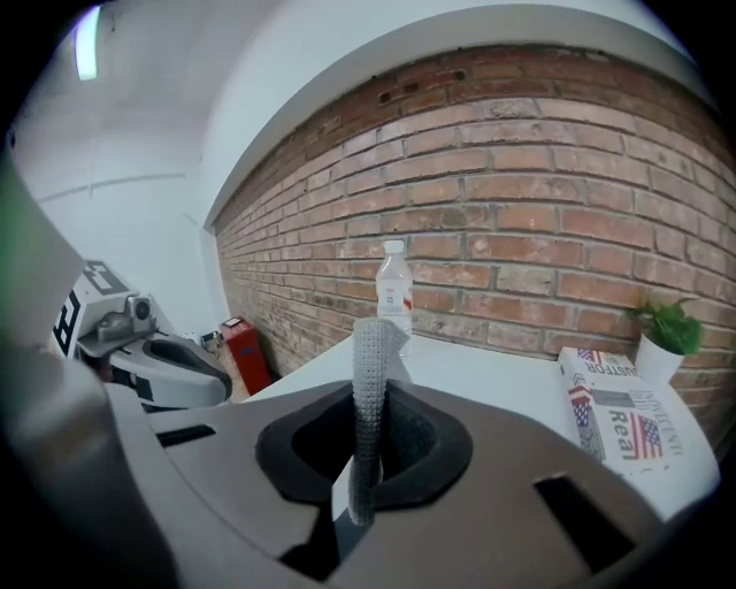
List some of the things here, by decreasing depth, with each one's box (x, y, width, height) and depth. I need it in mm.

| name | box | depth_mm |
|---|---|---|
| red box | [220, 318, 50, 78] | 947 |
| clear plastic bottle | [376, 240, 37, 117] | 281 |

